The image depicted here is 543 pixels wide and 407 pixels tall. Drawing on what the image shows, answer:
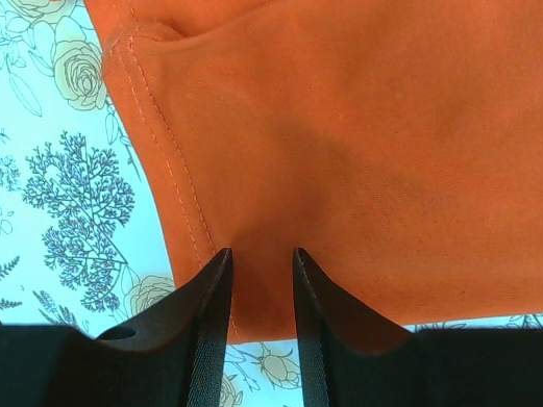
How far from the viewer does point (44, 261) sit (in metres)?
0.19

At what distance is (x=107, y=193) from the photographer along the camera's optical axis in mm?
170

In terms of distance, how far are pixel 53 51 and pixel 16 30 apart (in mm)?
19

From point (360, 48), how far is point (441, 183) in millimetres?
49

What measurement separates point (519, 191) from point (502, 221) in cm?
1.0

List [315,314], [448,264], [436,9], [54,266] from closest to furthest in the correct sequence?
[315,314], [436,9], [448,264], [54,266]

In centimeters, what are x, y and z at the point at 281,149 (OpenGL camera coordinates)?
(0.3, 1.8, -13.9)

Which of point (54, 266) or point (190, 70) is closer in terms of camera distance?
point (190, 70)

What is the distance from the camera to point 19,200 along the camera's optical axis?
18.6 centimetres

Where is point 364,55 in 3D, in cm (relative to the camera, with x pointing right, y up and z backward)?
(2.8, 4.4, -12.3)

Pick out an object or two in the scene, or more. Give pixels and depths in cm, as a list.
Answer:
- hem (265, 304): 16.0 cm

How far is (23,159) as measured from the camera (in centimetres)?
17.8

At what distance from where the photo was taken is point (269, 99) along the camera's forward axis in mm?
133

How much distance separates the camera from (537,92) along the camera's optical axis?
0.11 metres

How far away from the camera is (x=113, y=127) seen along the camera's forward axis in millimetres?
159

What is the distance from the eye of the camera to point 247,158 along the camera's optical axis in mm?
143

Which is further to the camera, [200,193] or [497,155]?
[200,193]

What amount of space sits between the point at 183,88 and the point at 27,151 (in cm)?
8.6
